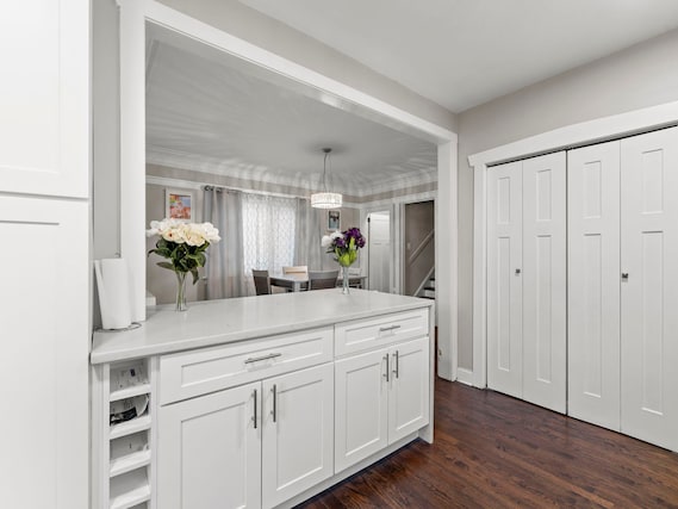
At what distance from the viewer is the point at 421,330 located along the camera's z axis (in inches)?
78.6

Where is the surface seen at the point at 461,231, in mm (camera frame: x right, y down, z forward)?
(1183, -219, 3111)

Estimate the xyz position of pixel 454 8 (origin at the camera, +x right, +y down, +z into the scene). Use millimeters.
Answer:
(652, -1383, 1821)

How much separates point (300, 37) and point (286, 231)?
13.4 ft

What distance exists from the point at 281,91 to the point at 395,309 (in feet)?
7.01

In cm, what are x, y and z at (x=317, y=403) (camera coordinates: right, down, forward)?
(-10, 69, 150)

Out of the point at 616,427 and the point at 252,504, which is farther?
the point at 616,427

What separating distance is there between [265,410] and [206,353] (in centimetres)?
36

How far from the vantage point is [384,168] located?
17.9 feet

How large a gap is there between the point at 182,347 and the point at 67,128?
2.47 feet

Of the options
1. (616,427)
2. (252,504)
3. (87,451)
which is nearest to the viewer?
(87,451)

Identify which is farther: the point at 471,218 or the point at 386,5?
the point at 471,218

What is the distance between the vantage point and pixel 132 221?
1430 millimetres

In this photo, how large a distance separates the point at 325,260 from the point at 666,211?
5.02 m

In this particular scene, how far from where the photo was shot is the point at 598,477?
1.73 m

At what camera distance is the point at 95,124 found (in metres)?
1.35

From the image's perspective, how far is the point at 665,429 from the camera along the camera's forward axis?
1.98 m

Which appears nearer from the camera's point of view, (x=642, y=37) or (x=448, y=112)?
(x=642, y=37)

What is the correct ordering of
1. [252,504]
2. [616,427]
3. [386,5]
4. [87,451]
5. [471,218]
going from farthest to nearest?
[471,218] > [616,427] > [386,5] > [252,504] > [87,451]

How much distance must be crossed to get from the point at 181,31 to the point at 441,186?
240 cm

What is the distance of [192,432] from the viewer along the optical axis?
3.82ft

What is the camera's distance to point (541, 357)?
256 centimetres

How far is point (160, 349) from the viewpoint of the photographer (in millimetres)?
1078
